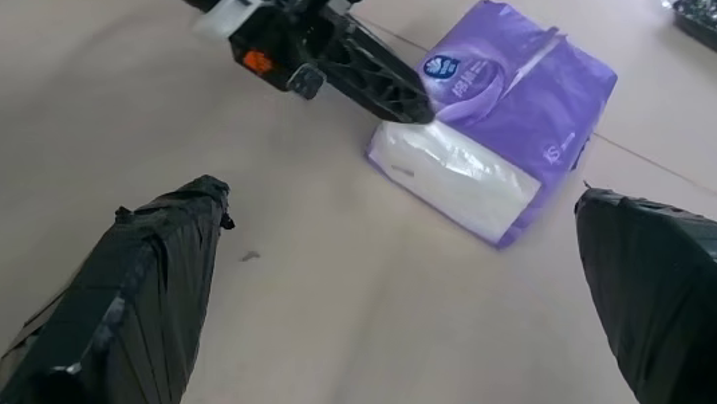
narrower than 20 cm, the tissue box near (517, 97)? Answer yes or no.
Yes.

